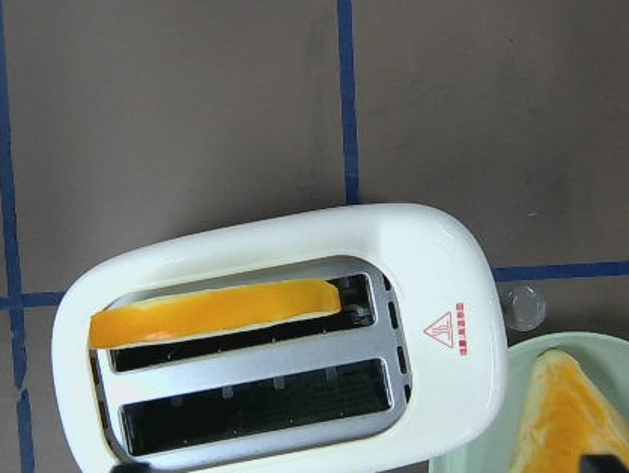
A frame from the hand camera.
Q1. Please tell me the depth of the point at column 0, row 151 as seen from the camera.
A1. 49 centimeters.

Q2. Please tell me the depth of the point at column 270, row 393 as seen from the camera.
A2. 36 centimeters.

Q3. Please tell me the depth of the point at column 565, row 271 as seen from the camera.
A3. 50 centimeters.

